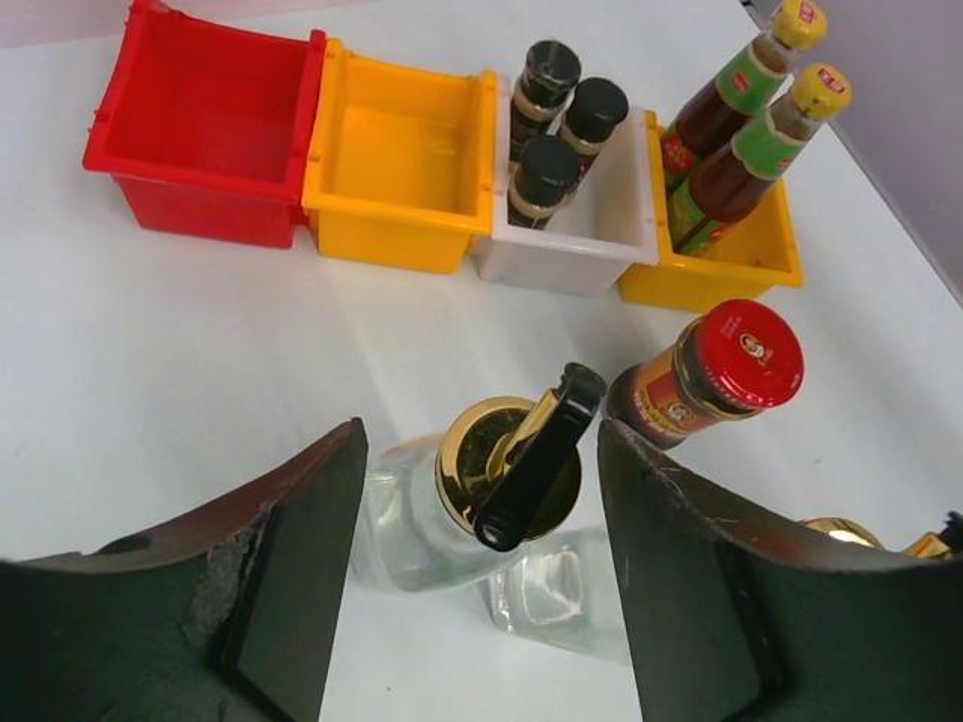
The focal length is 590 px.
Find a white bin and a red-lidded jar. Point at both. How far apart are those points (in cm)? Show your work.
White bin: pixel (583, 239), depth ≈ 39.6 cm
Red-lidded jar: pixel (733, 364), depth ≈ 32.1 cm
Difference across the image ≈ 11.0 cm
Depth difference = 39.6 − 32.1 = 7.5 cm
Straight-line distance = √(difference across the image² + depth difference²) = √(11.0² + 7.5²) = 13.3 cm
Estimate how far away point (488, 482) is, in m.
0.132
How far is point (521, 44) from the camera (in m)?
0.559
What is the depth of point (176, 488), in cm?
35.3
